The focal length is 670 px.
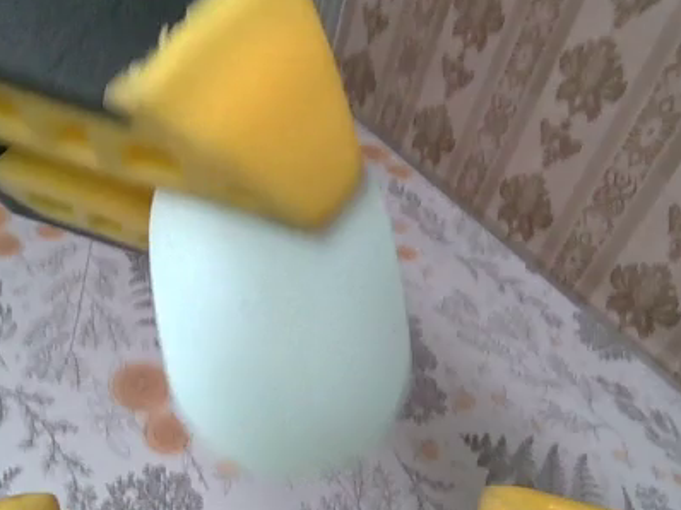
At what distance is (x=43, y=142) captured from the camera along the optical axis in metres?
0.100

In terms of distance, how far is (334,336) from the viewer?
0.104m

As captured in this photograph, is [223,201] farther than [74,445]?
No

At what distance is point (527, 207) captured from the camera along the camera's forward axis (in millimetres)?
689

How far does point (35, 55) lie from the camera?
82 mm

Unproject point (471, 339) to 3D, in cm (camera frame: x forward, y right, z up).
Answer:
(54.5, 10.2, -6.7)

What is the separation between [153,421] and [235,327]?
1.108 feet

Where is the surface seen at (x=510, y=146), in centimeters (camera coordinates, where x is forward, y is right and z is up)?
(69.0, 16.7, 10.8)

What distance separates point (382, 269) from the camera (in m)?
0.109

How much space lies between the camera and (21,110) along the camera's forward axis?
92 millimetres

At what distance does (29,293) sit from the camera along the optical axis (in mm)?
463

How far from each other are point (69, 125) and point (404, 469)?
1.239 ft

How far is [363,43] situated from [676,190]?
1.349ft

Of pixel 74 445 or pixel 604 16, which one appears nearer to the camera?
pixel 74 445

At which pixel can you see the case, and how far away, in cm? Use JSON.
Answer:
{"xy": [279, 329], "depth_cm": 10.1}

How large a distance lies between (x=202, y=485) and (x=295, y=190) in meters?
0.328

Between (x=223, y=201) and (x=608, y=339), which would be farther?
(x=608, y=339)

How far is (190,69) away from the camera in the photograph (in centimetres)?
8.5
